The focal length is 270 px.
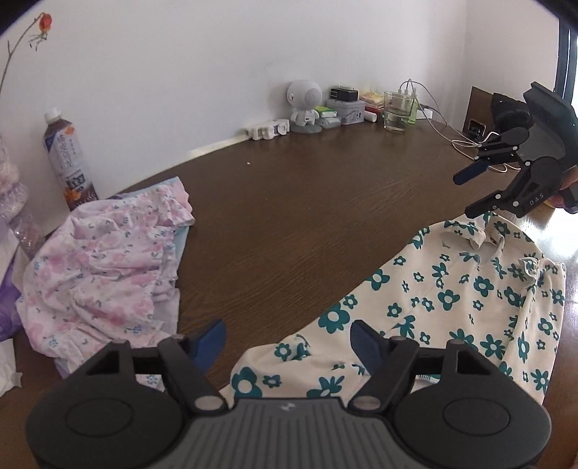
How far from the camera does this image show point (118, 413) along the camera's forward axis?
1.89 inches

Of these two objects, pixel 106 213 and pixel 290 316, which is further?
pixel 106 213

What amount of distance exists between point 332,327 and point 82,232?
0.290 meters

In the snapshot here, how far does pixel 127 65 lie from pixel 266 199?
0.369 metres

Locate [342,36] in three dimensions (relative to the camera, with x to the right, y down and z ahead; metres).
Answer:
(0.149, -0.631, 0.543)

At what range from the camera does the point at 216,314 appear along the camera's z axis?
0.820 ft

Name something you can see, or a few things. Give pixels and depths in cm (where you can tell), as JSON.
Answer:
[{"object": "tea bottle", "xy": [67, 158]}, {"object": "crumpled pink floral garment", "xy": [105, 277], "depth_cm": 22.4}, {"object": "brown wooden table", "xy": [307, 201], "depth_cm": 38.1}]

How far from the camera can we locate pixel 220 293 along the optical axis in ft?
0.877

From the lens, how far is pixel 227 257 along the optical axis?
30.5cm

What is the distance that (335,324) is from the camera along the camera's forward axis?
23.1cm

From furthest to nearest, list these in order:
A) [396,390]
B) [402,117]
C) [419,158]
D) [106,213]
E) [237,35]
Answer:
1. [402,117]
2. [419,158]
3. [237,35]
4. [106,213]
5. [396,390]

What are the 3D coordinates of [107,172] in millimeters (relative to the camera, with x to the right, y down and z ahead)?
(-349, -170, 409)

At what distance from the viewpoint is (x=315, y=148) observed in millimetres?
527

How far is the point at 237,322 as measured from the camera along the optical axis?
0.802 feet

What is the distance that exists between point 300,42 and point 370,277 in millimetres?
603

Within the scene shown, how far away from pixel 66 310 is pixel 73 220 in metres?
0.104

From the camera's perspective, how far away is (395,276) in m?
0.261

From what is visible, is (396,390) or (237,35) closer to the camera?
(396,390)
